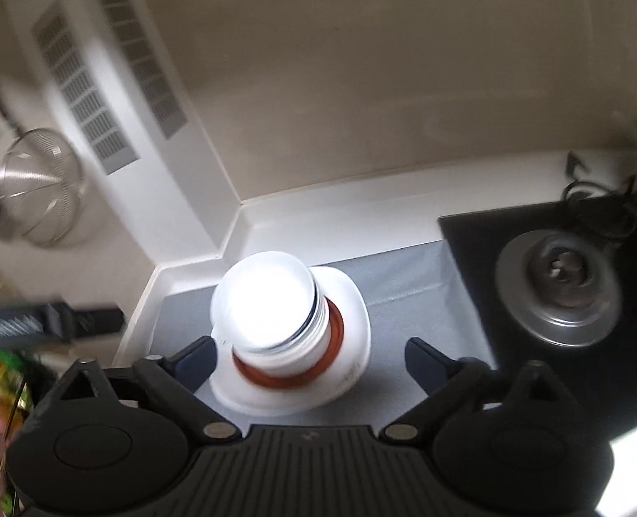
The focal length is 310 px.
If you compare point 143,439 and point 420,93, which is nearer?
point 143,439

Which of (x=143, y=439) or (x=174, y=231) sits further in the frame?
(x=174, y=231)

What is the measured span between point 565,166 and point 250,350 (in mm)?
670

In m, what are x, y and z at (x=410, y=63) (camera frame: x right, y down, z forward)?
(0.145, -0.309, 0.404)

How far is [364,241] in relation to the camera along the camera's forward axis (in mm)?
519

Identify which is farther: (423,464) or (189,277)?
(189,277)

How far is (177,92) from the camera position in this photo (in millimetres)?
427

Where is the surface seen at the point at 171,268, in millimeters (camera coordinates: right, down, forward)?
(-279, 18, 542)

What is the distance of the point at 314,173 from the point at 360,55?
0.238 meters

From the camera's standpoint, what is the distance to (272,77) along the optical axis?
43.7 centimetres

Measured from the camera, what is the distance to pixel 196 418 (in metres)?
0.059

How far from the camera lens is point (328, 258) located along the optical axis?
513mm

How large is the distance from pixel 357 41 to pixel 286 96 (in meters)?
0.150

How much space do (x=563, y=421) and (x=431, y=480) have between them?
38 mm

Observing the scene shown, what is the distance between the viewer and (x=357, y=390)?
337mm

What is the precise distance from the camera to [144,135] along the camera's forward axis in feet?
1.196

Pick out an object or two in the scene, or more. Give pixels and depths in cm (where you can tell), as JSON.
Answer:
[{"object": "grey mat", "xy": [409, 287], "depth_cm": 41.8}, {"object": "gas burner", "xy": [557, 283], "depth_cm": 30.8}, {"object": "brown plate", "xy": [289, 381], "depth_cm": 34.5}, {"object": "metal strainer", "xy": [38, 195]}, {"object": "white floral plate", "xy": [350, 320], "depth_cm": 38.1}]

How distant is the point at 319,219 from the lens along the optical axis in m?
0.595
